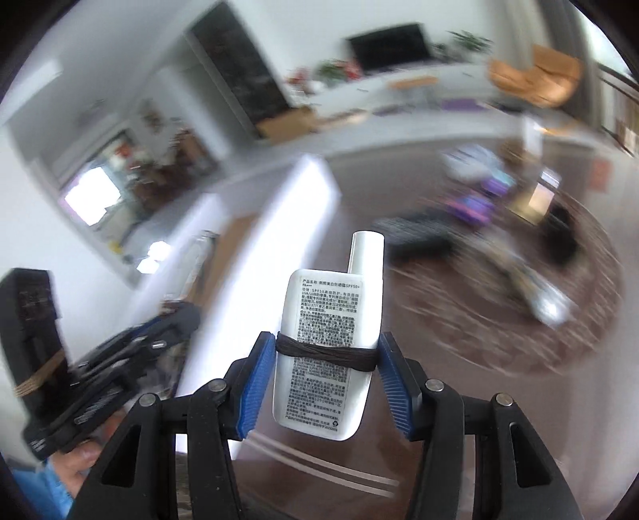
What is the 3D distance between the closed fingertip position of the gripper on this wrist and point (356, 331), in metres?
0.028

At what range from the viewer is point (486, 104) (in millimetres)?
1499

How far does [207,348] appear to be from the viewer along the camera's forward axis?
8.76 inches

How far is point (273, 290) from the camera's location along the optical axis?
0.312 metres

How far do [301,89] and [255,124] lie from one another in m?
0.917

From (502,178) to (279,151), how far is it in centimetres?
278.0

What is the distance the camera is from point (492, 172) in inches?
13.04

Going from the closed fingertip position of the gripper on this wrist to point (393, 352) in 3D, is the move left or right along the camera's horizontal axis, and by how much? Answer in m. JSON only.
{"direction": "right", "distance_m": 0.029}

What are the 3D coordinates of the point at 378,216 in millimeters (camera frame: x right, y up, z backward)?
(91, 96, -394)

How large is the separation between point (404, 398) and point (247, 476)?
0.911 ft

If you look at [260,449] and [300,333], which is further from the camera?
[260,449]

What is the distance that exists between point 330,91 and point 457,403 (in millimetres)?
3126

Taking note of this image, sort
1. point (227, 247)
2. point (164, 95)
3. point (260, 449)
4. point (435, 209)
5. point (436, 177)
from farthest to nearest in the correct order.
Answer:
point (164, 95)
point (227, 247)
point (436, 177)
point (435, 209)
point (260, 449)

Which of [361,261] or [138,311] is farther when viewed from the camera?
[138,311]

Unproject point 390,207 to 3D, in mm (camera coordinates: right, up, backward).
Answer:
(114, 114, -396)

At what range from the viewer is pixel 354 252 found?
0.124m

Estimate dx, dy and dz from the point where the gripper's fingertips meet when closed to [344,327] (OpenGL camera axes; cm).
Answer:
(0.8, 1.3, 2.1)

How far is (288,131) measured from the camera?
2568 millimetres

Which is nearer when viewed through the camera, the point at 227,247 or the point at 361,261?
the point at 361,261

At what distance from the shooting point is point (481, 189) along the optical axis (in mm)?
334

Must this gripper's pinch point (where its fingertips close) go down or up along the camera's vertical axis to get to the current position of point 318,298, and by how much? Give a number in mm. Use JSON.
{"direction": "up", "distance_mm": 26}

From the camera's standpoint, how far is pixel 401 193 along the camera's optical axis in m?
0.407

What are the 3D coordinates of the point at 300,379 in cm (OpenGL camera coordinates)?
(-1.1, -4.9, -10.8)

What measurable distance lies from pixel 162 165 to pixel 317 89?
3.103 m

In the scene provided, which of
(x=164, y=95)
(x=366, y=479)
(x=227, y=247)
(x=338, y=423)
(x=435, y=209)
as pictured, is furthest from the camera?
(x=164, y=95)

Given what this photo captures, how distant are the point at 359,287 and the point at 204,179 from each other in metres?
4.320

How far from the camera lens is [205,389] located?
7.3 centimetres
